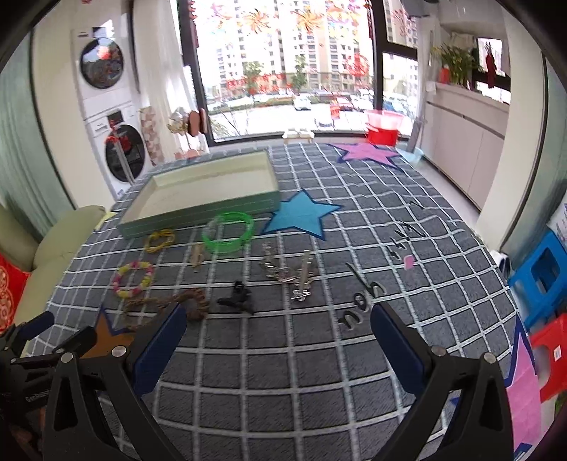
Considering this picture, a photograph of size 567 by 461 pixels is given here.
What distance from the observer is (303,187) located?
38.6 cm

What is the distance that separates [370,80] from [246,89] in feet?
4.005

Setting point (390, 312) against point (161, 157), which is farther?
point (161, 157)

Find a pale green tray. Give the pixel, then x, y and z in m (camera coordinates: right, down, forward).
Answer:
[198,216], at (-0.121, -0.039, 0.320)

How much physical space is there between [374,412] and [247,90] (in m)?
2.301

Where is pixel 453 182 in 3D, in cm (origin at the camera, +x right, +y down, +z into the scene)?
(156.7, -52.9, 141.8)

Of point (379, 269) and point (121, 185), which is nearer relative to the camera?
point (379, 269)

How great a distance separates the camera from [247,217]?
0.313 metres

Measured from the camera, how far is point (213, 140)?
2056 millimetres

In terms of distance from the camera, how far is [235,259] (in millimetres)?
269

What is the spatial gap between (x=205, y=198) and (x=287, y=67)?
1947mm

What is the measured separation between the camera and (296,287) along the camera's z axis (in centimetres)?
23.0

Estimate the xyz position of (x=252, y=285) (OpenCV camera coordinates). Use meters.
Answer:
(-0.027, 0.048, 0.237)

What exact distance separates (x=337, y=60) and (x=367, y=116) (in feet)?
2.073

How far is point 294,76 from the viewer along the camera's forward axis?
161.1 cm

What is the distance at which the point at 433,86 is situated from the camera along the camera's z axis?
117.1 centimetres

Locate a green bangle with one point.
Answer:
(229, 232)

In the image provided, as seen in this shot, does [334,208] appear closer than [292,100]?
Yes

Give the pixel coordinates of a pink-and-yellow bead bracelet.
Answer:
(134, 279)

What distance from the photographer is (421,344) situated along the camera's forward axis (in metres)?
0.063
